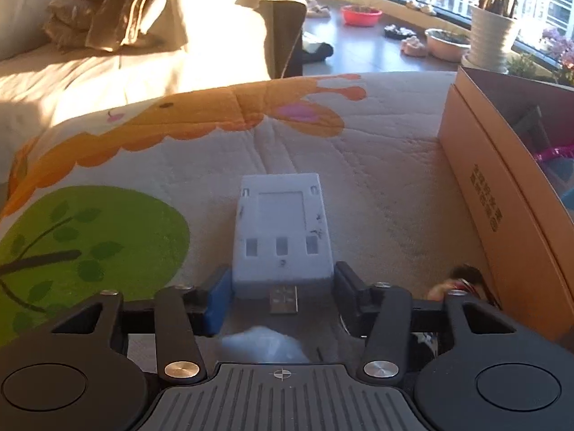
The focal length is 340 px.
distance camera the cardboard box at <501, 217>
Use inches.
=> About 6.2 inches
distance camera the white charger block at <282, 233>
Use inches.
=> About 6.0 inches
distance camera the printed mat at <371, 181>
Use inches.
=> About 8.9 inches
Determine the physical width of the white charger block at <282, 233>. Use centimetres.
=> About 4.3 centimetres
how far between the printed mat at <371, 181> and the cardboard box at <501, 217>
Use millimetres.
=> About 94 millimetres
